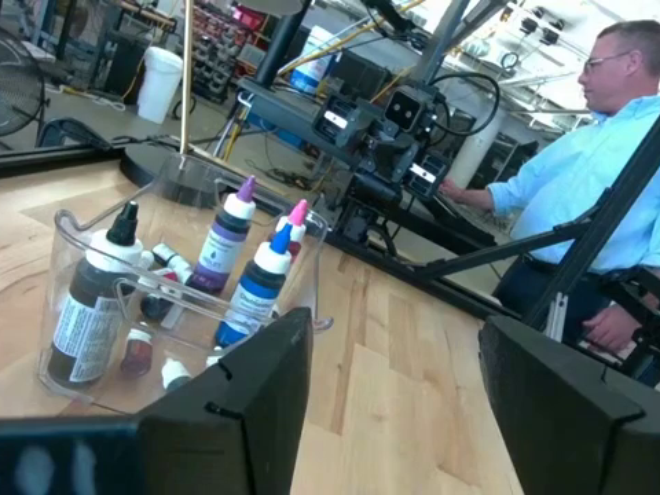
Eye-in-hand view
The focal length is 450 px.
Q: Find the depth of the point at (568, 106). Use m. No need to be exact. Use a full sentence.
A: From where the picture was taken, the point at (568, 106) is about 3.45 m away.
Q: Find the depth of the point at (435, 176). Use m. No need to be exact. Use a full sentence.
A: From where the picture was taken, the point at (435, 176) is about 0.57 m away.
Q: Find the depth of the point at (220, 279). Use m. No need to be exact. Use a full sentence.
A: From where the picture was taken, the point at (220, 279) is about 0.46 m away.
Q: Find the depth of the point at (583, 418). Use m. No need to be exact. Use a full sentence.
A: From where the picture was taken, the point at (583, 418) is about 0.07 m away.
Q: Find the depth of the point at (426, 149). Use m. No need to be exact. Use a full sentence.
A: From where the picture was taken, the point at (426, 149) is about 0.57 m away.
